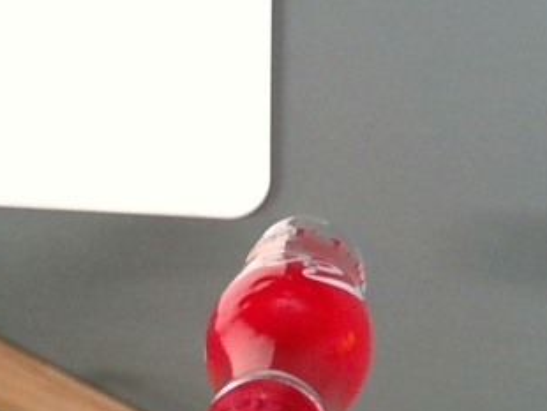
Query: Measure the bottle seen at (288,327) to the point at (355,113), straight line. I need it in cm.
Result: About 33.8 centimetres, straight-line.
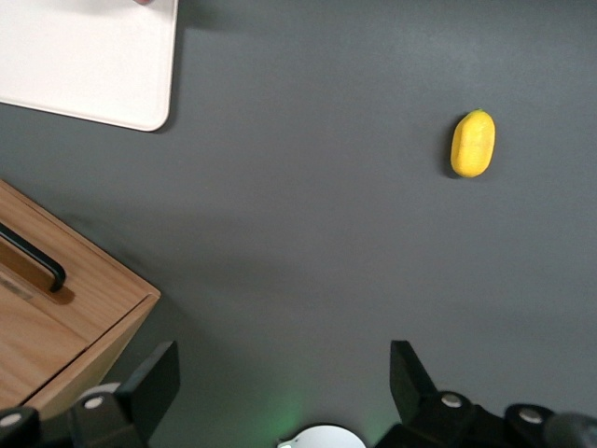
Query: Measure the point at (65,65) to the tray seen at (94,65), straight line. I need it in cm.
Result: About 4.3 centimetres, straight-line.
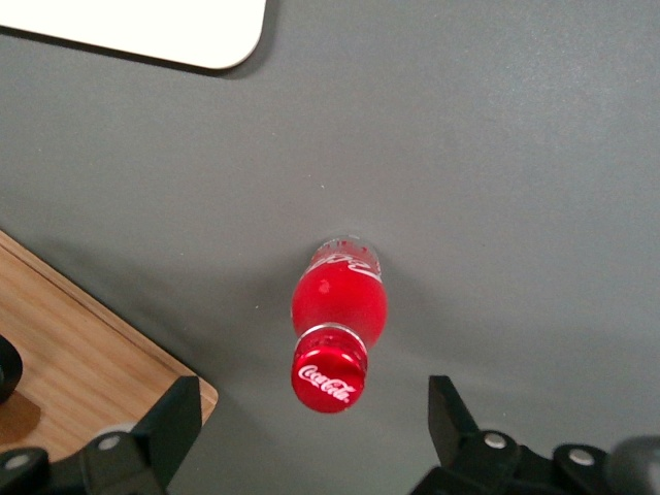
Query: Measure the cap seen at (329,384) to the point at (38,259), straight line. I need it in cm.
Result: About 30.9 centimetres, straight-line.
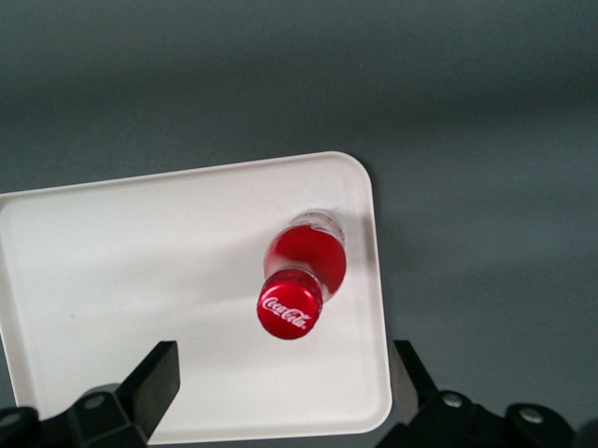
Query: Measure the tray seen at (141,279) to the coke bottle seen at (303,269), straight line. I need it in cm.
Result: About 21.5 centimetres, straight-line.
